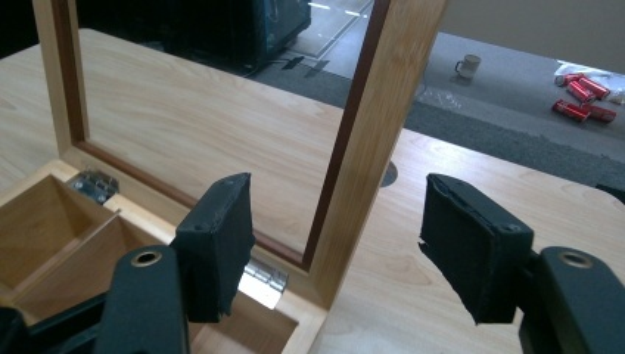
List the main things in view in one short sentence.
An open wooden box with compartments and a framed lid sits on a table, with a mug and some red cans in the background.
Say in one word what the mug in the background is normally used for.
Drinking
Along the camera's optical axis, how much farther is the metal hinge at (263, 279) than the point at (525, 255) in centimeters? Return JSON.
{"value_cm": 11.6}
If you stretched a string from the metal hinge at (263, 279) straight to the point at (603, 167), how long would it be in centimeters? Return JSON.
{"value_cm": 172.4}
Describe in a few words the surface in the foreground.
A light wood-grain tabletop.
